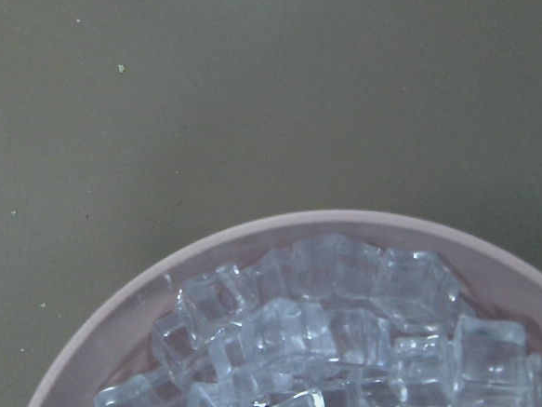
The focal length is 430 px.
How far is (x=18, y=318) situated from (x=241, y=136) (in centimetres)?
14.8

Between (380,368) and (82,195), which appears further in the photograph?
(82,195)

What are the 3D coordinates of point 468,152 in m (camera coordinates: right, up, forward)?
(0.102, 0.026, 0.223)

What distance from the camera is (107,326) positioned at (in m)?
0.157

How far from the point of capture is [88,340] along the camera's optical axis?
0.485 ft

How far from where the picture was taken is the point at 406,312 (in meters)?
0.165

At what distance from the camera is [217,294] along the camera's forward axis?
17.1 centimetres

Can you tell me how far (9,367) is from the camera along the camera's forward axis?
0.727 feet

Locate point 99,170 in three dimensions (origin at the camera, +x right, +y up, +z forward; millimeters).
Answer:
(-90, 17, 226)

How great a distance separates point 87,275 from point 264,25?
159 mm

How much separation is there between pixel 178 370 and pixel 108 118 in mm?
133

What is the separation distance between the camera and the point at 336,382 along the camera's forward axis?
163 millimetres

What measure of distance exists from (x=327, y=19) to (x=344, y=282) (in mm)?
141

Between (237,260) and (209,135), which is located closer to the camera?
(237,260)

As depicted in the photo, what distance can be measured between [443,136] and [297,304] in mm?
122

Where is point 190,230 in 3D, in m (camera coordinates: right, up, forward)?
(-0.042, -0.014, 0.224)

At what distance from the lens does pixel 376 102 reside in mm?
225

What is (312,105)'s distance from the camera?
22.6 cm

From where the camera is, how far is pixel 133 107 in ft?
0.744

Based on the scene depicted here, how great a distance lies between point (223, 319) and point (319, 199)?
0.276ft
